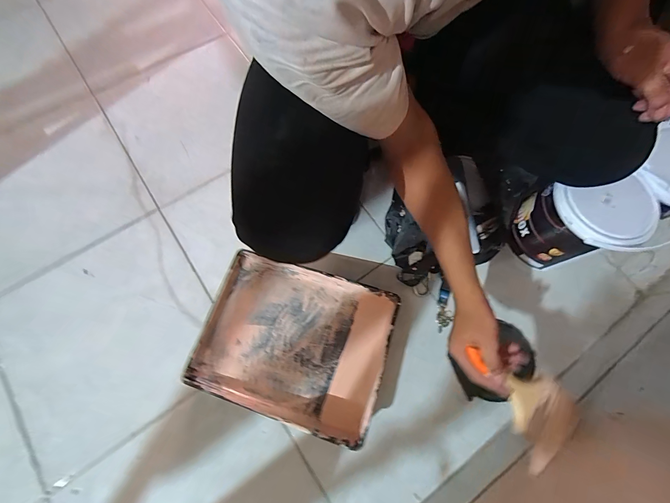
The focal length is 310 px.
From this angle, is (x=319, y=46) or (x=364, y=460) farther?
(x=364, y=460)

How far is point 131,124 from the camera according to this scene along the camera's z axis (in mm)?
767

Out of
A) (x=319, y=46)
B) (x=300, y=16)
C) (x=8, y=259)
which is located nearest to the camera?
(x=300, y=16)

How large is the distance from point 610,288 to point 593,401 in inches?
12.37

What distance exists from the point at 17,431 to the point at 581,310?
117.2 centimetres

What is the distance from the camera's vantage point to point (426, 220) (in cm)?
46.2

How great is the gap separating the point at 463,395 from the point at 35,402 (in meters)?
0.817

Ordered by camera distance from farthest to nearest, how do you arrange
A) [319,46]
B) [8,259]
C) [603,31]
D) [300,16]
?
[8,259] > [603,31] > [319,46] > [300,16]

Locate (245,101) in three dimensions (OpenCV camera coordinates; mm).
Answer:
(-112, -186, 382)

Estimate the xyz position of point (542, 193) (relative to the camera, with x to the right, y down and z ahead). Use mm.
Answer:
(407, -114, 603)

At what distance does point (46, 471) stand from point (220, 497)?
0.990 feet

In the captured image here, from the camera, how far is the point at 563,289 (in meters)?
0.695

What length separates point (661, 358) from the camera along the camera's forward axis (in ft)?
1.640

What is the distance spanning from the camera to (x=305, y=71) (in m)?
0.255

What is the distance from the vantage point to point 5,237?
63.2cm

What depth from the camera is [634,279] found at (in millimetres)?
705

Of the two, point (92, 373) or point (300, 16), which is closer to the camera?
point (300, 16)

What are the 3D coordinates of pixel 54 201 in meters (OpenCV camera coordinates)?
(-0.627, -0.112, 0.689)

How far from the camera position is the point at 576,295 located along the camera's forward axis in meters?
0.689

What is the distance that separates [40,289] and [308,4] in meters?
0.771

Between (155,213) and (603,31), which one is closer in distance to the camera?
(603,31)

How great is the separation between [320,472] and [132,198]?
0.737 m

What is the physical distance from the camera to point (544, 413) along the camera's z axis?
466 mm
